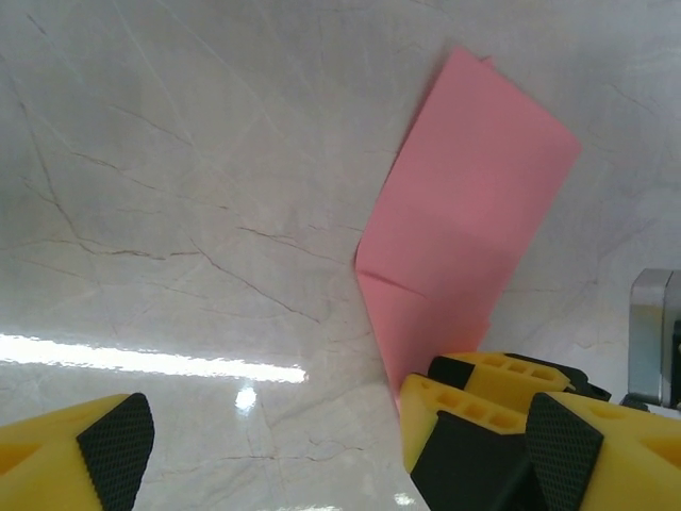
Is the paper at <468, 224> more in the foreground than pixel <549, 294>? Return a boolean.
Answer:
True
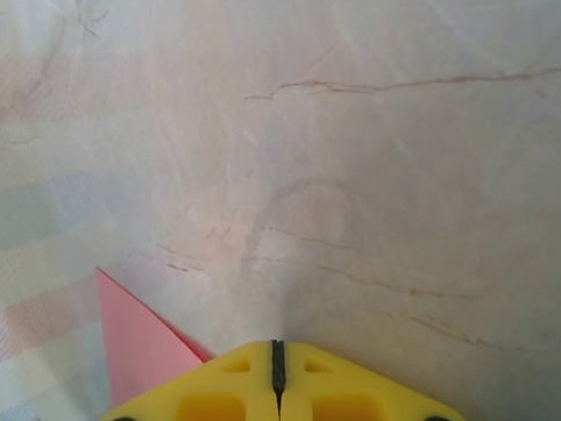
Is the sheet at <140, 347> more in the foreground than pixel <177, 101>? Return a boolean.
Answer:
False
